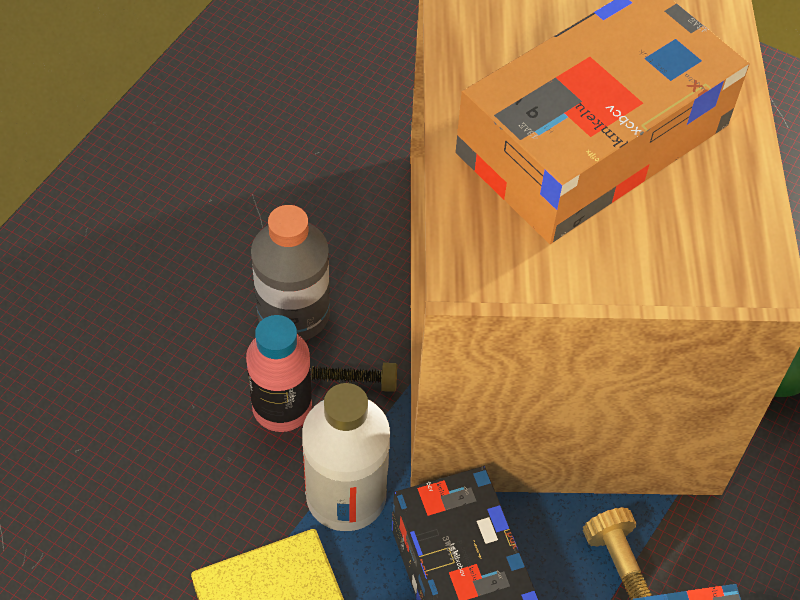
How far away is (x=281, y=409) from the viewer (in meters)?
1.06

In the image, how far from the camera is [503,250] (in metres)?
0.89

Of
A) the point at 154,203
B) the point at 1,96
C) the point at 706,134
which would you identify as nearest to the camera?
the point at 706,134

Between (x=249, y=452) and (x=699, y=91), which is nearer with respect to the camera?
(x=699, y=91)

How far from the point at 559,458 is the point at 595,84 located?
0.948 ft

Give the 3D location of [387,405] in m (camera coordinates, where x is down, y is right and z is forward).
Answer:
(0.084, -0.010, 1.110)

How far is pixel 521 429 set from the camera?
38.78 inches

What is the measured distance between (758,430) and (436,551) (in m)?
0.30

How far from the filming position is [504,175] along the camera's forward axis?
35.05 inches

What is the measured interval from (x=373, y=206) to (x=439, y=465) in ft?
0.92

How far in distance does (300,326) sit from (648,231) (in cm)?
33.3

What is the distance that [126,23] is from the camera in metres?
2.42

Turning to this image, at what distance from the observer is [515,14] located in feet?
3.28

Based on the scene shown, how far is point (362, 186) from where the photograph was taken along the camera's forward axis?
4.030 ft

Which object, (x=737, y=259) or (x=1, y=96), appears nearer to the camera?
(x=737, y=259)

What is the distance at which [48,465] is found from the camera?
1.07 metres

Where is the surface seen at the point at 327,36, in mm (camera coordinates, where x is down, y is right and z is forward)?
(-250, -69, 1325)
